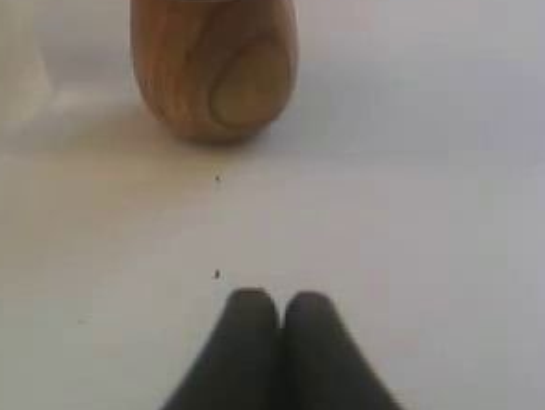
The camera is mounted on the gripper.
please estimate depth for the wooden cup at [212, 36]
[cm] About 40.7 cm.
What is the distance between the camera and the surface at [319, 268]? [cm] It's 39.1 cm away.
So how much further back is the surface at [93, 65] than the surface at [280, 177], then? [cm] 8.1 cm more distance.
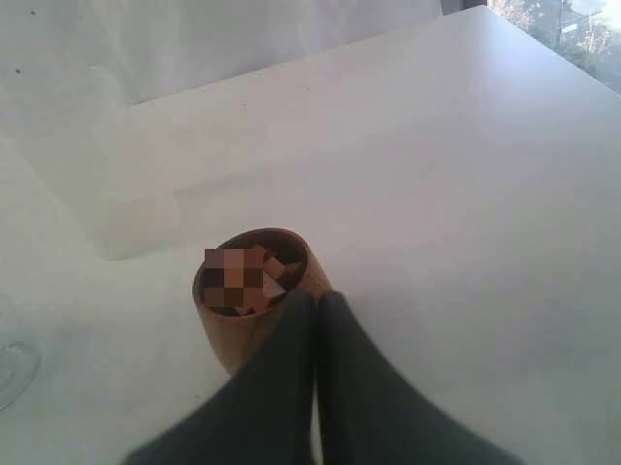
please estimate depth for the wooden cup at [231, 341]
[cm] About 24.0 cm.
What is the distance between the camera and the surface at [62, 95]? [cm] It's 38.7 cm away.
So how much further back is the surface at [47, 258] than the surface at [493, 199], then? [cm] 10.2 cm more distance.
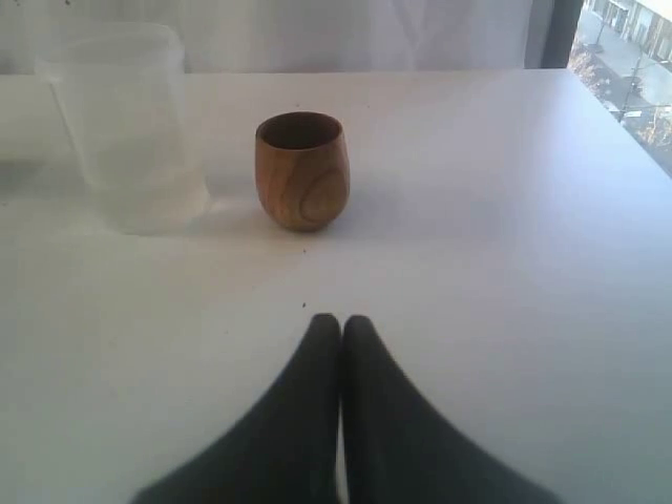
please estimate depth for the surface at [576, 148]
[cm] About 57.6 cm.
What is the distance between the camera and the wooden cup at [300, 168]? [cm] It's 41.0 cm away.
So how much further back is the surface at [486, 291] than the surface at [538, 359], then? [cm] 5.2 cm more distance.
